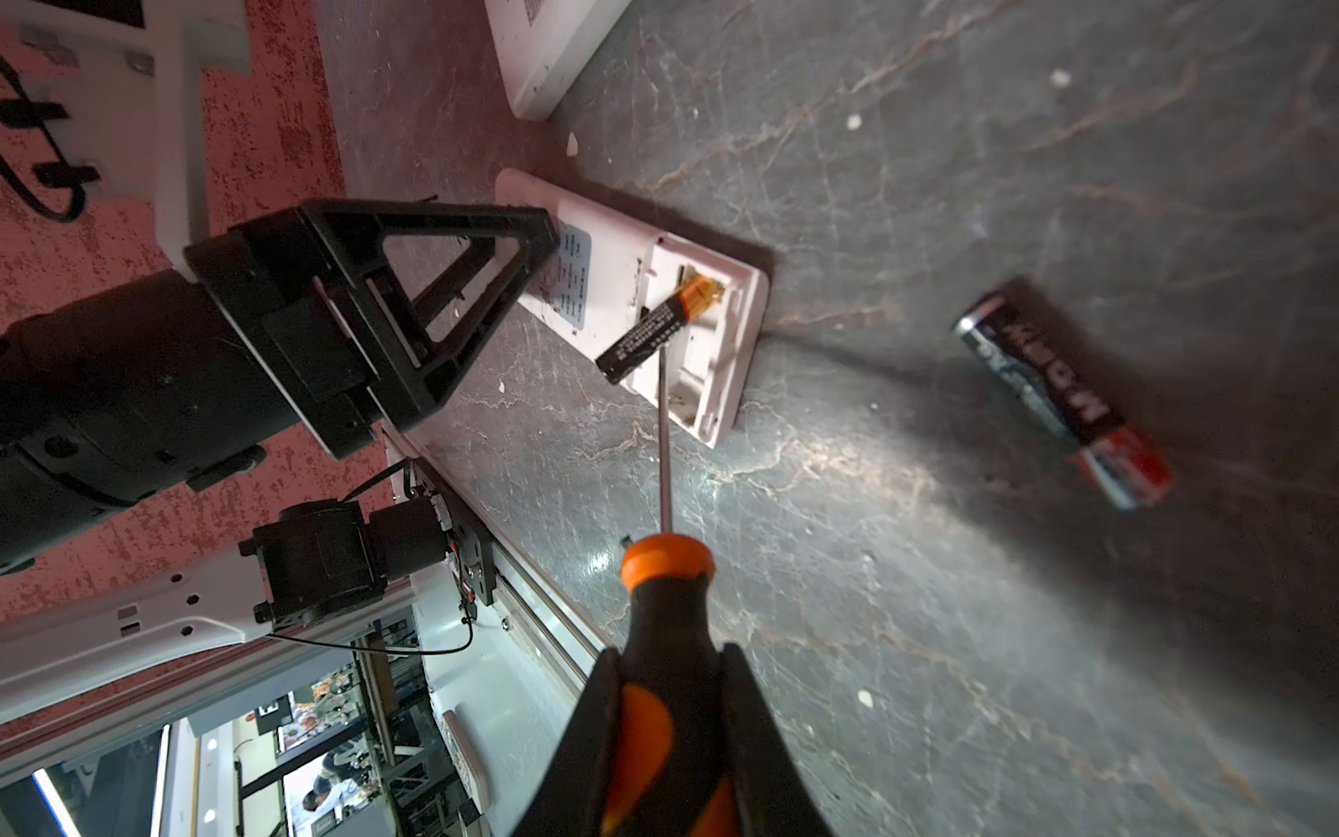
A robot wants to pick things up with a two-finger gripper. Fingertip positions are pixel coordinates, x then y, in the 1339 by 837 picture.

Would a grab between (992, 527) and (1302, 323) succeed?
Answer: Yes

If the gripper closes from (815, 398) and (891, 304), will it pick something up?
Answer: No

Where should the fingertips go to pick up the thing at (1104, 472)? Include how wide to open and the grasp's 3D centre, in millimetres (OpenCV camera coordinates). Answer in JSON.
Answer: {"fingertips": [[985, 439], [1157, 323]], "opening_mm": 33, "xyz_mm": [77, -3, 90]}

